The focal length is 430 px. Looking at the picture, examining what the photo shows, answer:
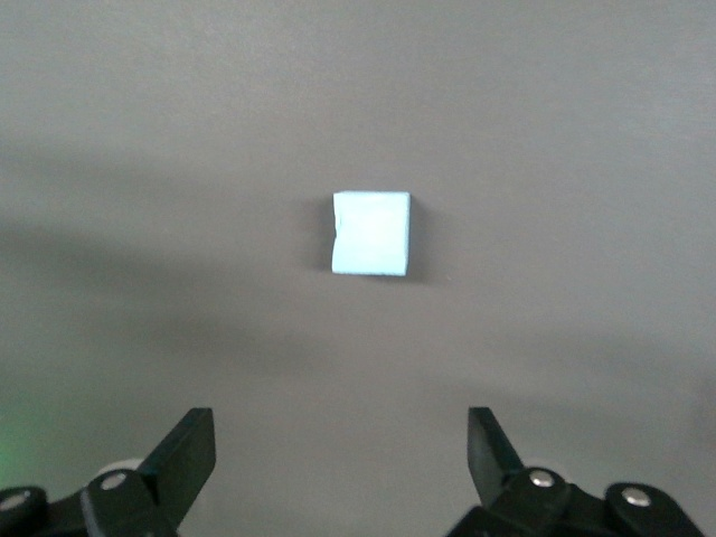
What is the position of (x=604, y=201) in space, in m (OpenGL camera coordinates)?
(0.208, 0.058, -0.368)

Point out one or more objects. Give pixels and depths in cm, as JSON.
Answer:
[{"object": "blue block", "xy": [370, 232], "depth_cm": 36.5}]

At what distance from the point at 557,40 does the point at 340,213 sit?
22.2 centimetres

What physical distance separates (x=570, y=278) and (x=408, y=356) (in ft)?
0.531

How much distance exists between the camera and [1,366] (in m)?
0.451

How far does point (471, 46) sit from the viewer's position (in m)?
0.349

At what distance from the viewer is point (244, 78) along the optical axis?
0.369 meters

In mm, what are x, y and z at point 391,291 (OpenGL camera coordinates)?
(28, -20, -400)

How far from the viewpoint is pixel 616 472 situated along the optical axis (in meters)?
0.421

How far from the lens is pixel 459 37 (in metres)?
0.349

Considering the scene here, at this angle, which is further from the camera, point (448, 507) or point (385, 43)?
point (448, 507)

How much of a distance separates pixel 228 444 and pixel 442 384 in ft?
0.755

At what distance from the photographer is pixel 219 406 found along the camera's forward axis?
44.0 cm

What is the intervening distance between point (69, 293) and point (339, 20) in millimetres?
363

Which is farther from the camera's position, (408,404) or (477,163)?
(408,404)

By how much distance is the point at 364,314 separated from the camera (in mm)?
407

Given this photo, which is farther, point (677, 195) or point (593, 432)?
point (593, 432)

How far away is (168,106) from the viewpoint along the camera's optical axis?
14.94 inches
